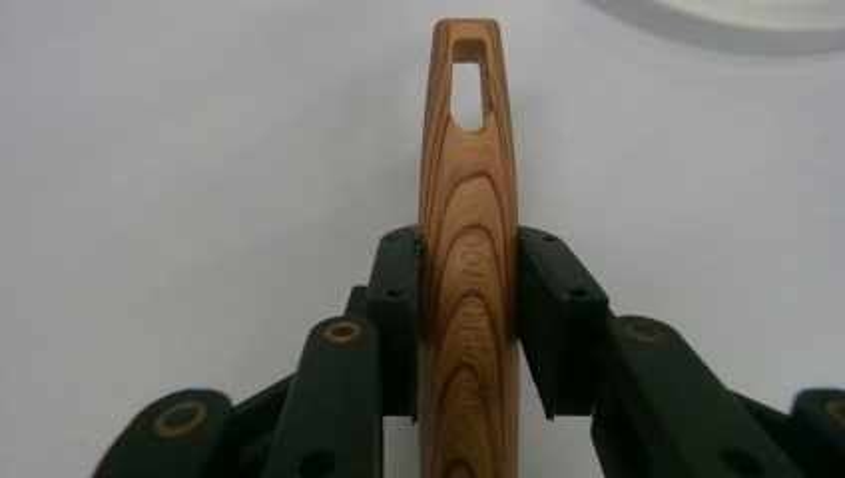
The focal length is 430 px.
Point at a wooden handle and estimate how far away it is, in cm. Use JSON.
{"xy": [467, 190], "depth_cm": 9.7}
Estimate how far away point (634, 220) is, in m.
0.142
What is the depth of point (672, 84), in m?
0.153
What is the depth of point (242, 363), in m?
0.130
